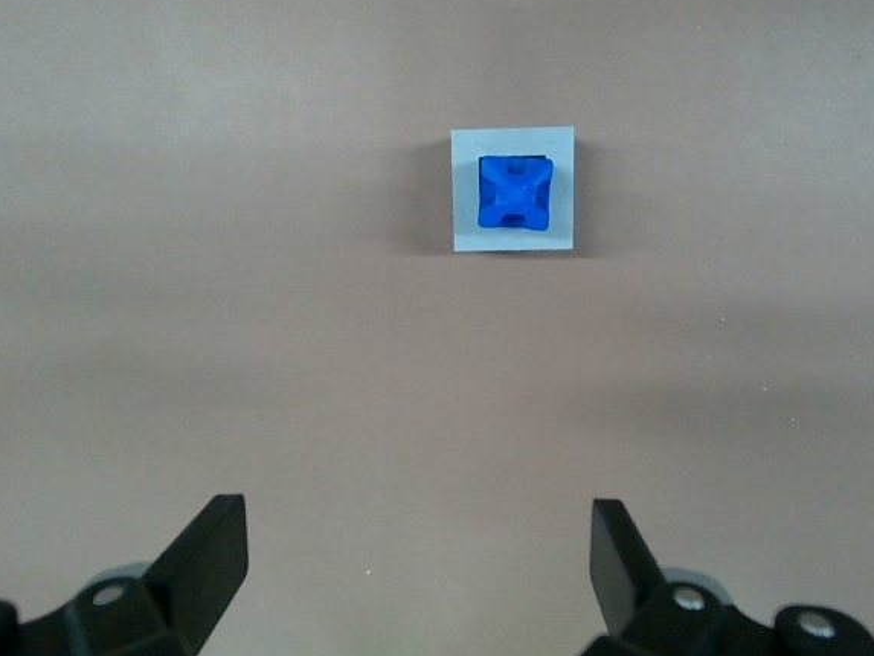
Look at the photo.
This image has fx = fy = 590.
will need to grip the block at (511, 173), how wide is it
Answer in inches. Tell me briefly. The block at (511, 173) is roughly 3.5 inches across.
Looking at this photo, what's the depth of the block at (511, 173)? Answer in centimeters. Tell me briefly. The camera is separated from the block at (511, 173) by 42.3 centimeters.
